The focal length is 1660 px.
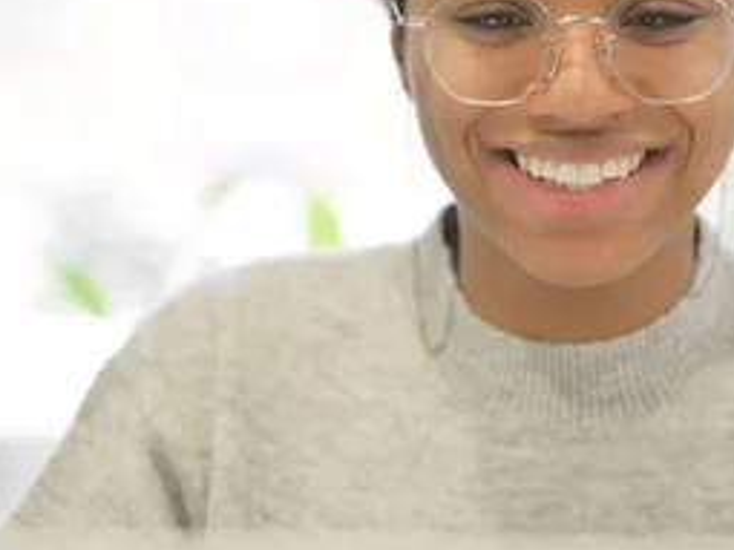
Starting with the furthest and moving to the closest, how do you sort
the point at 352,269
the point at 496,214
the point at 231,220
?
1. the point at 231,220
2. the point at 352,269
3. the point at 496,214

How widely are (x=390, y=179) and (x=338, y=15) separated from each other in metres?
0.23

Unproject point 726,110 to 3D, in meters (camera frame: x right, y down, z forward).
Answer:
(0.20, -0.09, 0.90)

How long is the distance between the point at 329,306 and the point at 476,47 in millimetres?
269

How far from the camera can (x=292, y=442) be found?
106 centimetres

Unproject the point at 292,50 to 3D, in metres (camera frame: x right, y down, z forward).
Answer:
(-0.10, -0.30, 2.20)

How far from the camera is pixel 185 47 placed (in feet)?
7.21

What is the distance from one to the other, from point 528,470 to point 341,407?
130 mm

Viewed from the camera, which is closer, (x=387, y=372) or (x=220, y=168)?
(x=387, y=372)

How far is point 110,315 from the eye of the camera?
2.17m

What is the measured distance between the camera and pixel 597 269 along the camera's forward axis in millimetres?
904

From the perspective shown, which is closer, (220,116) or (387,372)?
(387,372)

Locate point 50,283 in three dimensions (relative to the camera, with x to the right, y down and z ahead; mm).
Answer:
(-412, 10, 2221)

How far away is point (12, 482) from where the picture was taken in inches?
81.4

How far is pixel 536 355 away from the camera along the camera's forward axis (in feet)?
3.36

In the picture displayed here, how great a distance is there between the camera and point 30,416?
217 centimetres

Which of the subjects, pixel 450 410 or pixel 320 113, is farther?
pixel 320 113

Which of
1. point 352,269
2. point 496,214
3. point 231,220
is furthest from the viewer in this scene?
point 231,220

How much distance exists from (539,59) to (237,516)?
37 centimetres

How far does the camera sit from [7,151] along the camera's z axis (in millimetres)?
2224

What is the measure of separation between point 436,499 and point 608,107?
0.95ft

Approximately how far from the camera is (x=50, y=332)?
87.9 inches

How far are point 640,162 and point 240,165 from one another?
4.39ft
